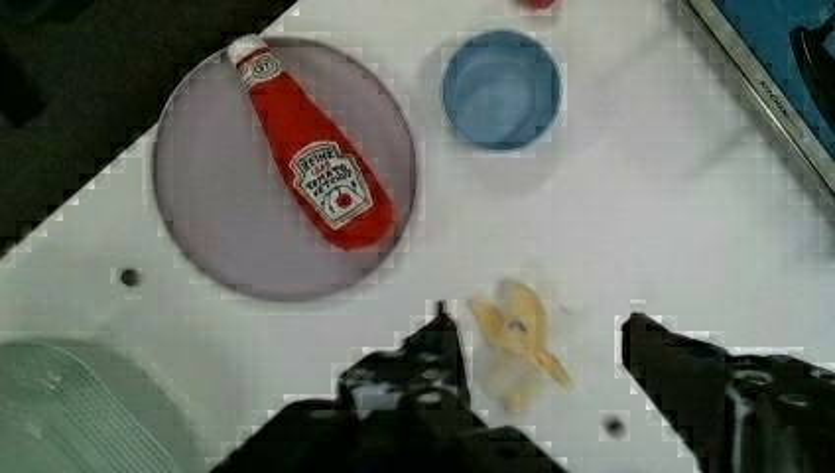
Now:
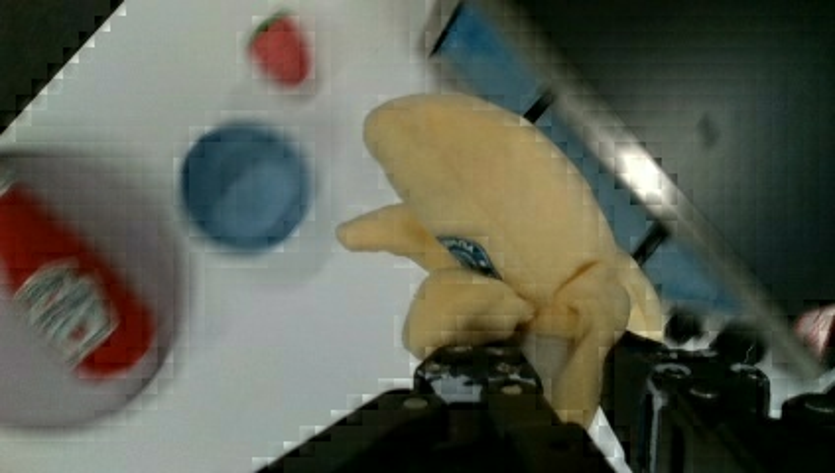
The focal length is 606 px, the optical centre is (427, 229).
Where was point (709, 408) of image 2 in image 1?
on the gripper
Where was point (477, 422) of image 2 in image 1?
on the gripper
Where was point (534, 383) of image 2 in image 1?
on the gripper
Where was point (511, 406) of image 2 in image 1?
on the gripper
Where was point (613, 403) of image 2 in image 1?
on the gripper
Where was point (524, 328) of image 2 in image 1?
moved
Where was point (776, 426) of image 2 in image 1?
on the gripper
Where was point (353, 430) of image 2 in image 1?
on the gripper
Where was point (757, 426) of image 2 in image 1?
on the gripper
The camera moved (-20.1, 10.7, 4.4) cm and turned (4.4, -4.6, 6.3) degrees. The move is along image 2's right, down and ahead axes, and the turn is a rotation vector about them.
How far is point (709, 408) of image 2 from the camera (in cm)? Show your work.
Match in image 1: it moves with the camera, so can't triangulate
Estimated depth ≈ 10.9 cm
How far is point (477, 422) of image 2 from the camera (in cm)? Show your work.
Match in image 1: it moves with the camera, so can't triangulate
Estimated depth ≈ 10.5 cm
